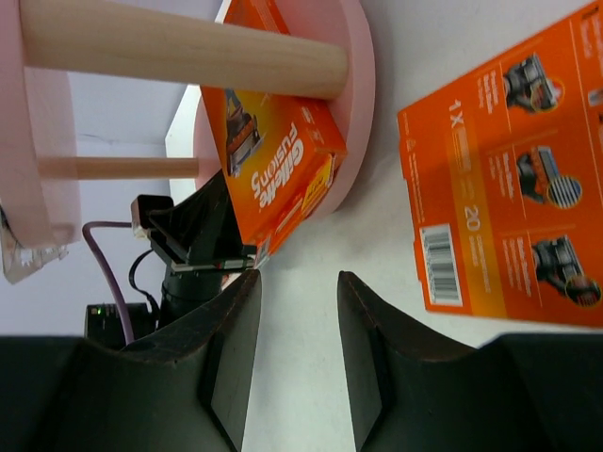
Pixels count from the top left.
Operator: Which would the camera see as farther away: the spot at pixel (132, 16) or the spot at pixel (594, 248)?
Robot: spot at pixel (132, 16)
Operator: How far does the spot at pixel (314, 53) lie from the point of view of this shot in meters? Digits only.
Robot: 0.197
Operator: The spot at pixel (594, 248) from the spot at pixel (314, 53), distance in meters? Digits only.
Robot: 0.155
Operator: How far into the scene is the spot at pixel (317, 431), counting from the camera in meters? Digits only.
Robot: 0.329
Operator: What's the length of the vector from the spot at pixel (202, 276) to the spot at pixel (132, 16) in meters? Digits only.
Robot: 0.232
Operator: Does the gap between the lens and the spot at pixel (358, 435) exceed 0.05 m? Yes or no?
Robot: Yes
